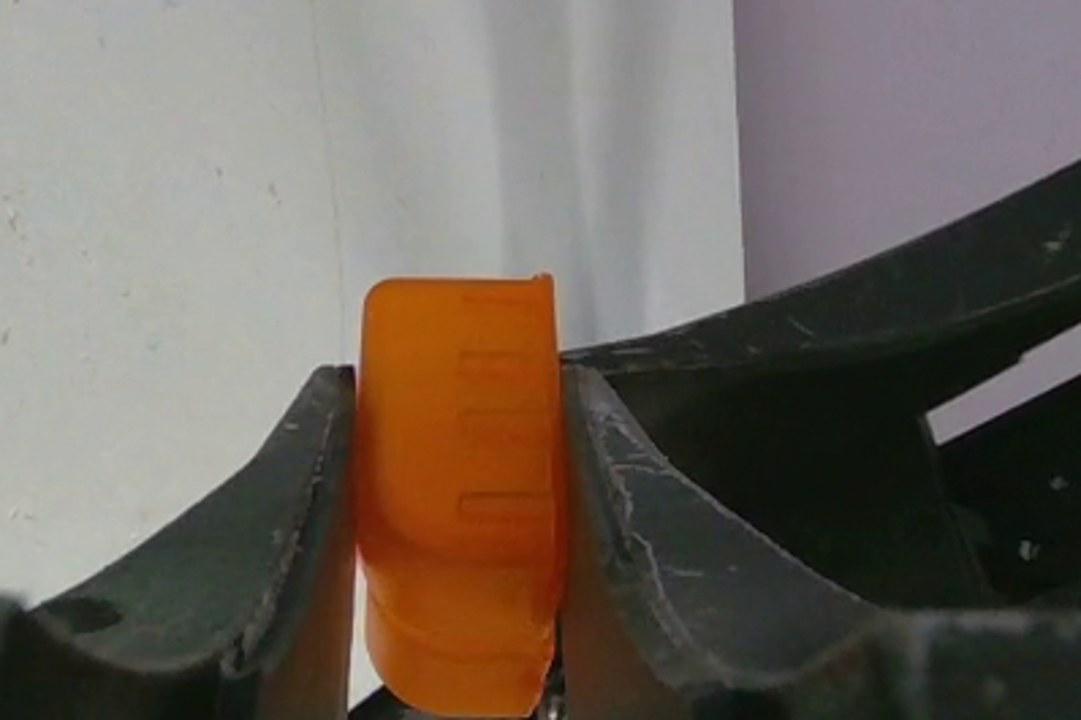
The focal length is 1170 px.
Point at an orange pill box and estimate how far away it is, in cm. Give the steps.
Pixel: (463, 512)
Endpoints: (459, 281), (459, 715)
Apparent size = 715 − 281 = 434 px
Physical size ≈ 5.1 cm
Distance = focal length × physical size ÷ apparent size = 1170 × 5.1 ÷ 434 = 13.7 cm
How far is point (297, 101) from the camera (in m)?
0.383
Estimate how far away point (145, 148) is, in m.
0.326
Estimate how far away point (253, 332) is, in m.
0.365
